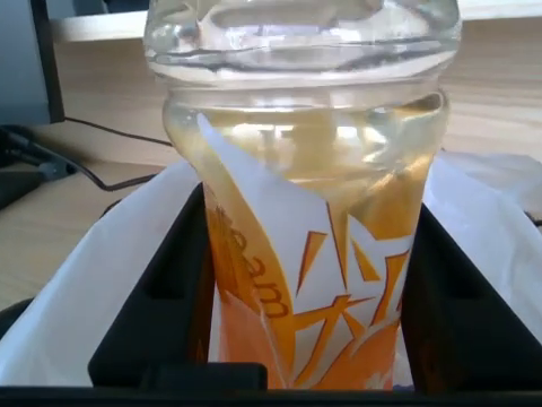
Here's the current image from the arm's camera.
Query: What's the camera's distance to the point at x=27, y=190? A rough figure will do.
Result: I'd estimate 427 millimetres.
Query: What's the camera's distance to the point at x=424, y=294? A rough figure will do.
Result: I'd estimate 85 millimetres.
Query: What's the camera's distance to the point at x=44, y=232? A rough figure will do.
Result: I'd estimate 351 millimetres.
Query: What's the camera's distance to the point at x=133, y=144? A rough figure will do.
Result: I'd estimate 448 millimetres.
